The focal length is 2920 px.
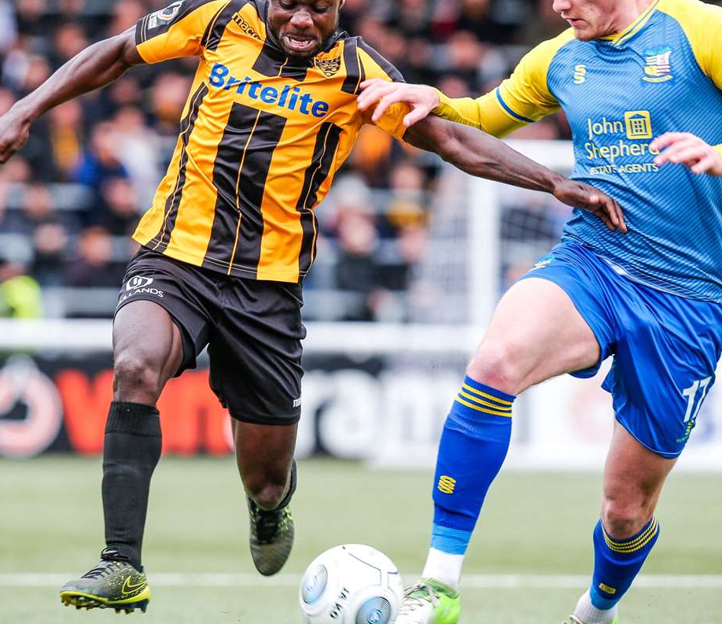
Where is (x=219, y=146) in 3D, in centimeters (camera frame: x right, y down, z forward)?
(-55, -65, 1146)

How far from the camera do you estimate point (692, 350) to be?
10.8m

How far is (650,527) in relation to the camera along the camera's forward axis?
11.4 m

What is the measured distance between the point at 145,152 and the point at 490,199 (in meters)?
6.13

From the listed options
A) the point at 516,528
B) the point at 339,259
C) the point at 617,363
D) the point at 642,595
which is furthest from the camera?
the point at 339,259

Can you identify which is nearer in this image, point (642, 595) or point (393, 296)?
point (642, 595)

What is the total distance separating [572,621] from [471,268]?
57.4ft

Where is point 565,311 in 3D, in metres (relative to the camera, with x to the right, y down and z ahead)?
(0.74, 0.00, 10.46)

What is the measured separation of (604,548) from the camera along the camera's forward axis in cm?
1134

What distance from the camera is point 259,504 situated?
13.0 metres

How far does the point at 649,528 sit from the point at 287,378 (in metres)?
1.67

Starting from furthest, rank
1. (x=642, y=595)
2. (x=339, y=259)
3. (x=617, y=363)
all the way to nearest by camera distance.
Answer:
1. (x=339, y=259)
2. (x=642, y=595)
3. (x=617, y=363)

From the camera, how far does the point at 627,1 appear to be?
1102 centimetres

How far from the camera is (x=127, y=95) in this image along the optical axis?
3373 cm

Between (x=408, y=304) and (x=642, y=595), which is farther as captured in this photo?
(x=408, y=304)

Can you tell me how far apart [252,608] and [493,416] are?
4260 mm

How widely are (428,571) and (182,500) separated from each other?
43.3ft

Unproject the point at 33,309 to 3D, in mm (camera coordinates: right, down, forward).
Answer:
(-3436, -25, 30653)

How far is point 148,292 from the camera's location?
36.1 feet

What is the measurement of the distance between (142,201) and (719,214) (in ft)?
73.6

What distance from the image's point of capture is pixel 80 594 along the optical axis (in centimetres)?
933

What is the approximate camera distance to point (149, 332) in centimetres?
1064

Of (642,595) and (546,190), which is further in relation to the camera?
(642,595)
